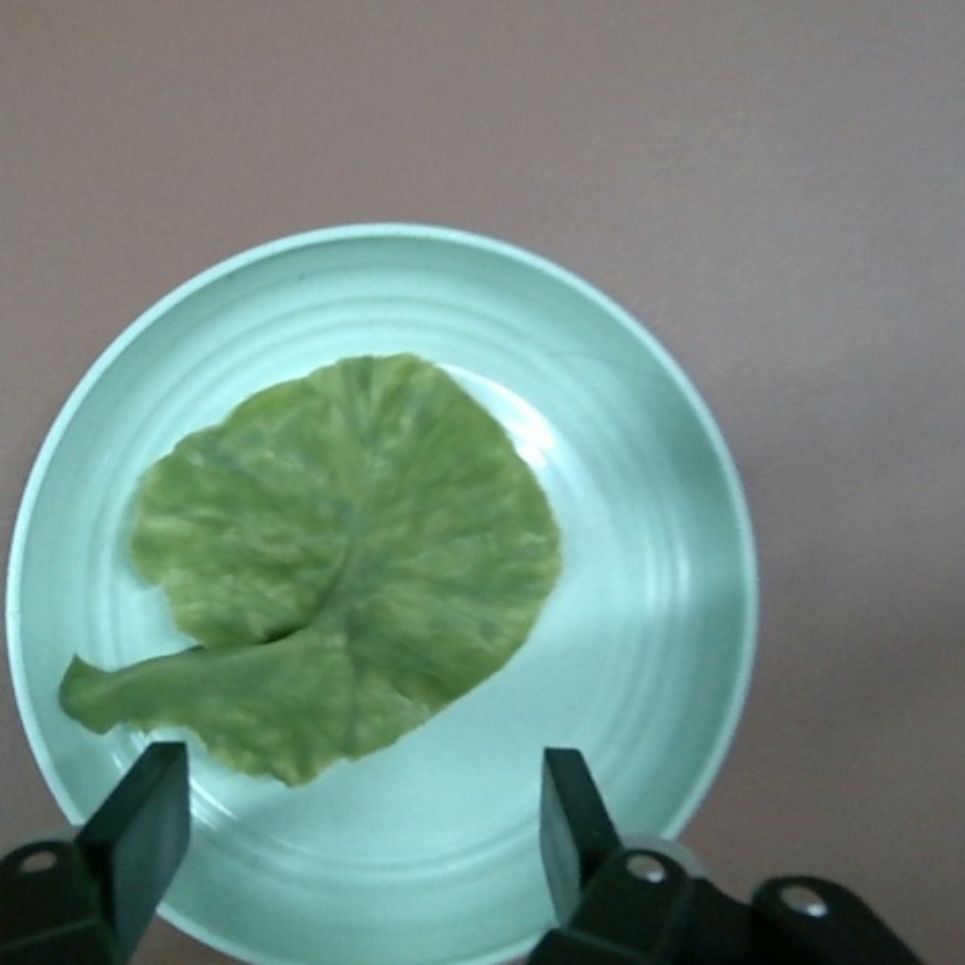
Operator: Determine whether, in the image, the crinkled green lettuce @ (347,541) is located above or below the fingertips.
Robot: The crinkled green lettuce @ (347,541) appears above the fingertips in the image.
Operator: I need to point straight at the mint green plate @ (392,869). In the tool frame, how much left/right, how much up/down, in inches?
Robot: Move 0.2 inches right and 1.7 inches down.
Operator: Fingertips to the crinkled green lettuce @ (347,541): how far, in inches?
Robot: It measures 3.0 inches.
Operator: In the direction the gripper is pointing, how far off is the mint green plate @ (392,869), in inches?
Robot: Looks like 2.0 inches.
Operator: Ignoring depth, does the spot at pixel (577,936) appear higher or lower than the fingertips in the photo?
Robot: The spot at pixel (577,936) is lower in the photo.
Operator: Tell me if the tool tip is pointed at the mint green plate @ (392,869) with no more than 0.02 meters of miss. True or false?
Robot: False
